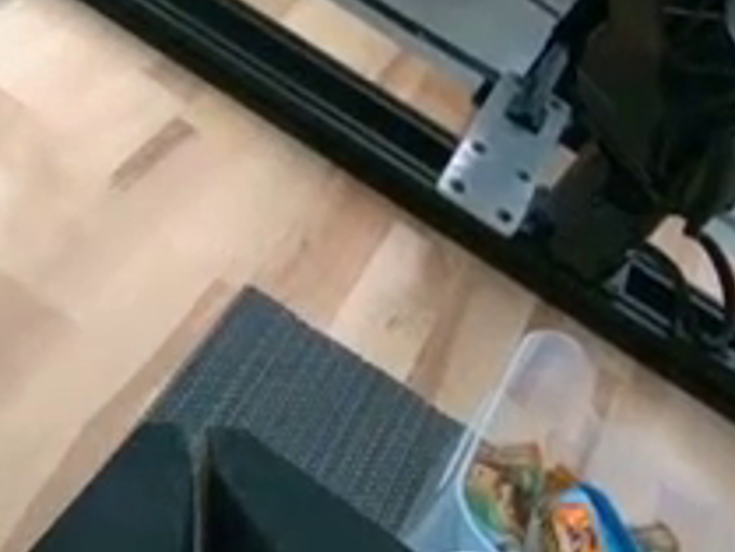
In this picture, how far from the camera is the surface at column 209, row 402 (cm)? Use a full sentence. Along the camera's viewing axis, the surface at column 209, row 402 is 48.3 cm out.
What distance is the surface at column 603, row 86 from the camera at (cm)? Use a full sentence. Relative to the camera, the surface at column 603, row 86 sits at a depth of 56.1 cm.
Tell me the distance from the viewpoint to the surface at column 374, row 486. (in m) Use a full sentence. The surface at column 374, row 486 lies at roughly 0.500 m from the camera.
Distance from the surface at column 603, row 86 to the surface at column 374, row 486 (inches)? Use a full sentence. The 3D distance between the surface at column 374, row 486 and the surface at column 603, row 86 comes to 8.4 in.
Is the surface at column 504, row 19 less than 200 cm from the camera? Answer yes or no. No.
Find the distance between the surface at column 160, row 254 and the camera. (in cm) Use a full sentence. The z-distance from the camera to the surface at column 160, row 254 is 53.3 cm.
